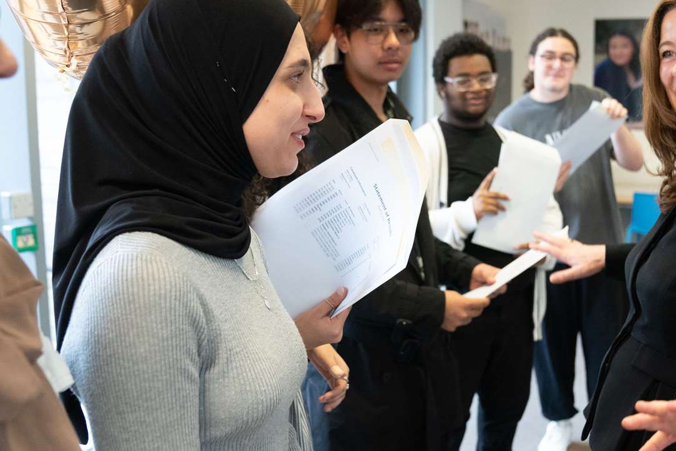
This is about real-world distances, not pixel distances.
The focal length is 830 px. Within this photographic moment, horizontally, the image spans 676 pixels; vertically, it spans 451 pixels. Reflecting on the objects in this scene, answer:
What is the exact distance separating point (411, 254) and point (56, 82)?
1.73m

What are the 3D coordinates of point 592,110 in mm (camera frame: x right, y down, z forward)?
(901, -407, 2916)

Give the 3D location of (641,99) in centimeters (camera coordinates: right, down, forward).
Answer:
(67, -28, 181)

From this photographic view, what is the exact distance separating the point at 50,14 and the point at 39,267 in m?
1.83

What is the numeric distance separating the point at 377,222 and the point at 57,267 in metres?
0.50

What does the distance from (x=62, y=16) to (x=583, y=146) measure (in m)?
2.10

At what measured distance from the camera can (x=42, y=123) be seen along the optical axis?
125 inches

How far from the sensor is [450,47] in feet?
9.63

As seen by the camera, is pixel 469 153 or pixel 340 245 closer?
pixel 340 245

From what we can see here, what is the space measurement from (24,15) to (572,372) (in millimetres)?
2837

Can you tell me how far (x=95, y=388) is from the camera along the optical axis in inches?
35.9

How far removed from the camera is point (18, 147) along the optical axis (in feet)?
9.99

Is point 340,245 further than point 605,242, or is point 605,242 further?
point 605,242

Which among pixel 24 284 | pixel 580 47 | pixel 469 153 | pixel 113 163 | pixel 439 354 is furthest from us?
pixel 580 47

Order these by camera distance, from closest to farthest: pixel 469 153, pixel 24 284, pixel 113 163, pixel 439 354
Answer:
pixel 24 284 < pixel 113 163 < pixel 439 354 < pixel 469 153

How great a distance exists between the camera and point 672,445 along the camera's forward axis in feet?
4.68

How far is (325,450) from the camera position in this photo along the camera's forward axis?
1859mm

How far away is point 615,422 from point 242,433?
816 millimetres

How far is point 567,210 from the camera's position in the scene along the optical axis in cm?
337

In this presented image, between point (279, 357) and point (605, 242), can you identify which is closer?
point (279, 357)

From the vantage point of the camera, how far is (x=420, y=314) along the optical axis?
1.89 metres

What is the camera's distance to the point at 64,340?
97 centimetres

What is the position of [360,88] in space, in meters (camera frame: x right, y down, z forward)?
(0.06, -0.34, 2.07)
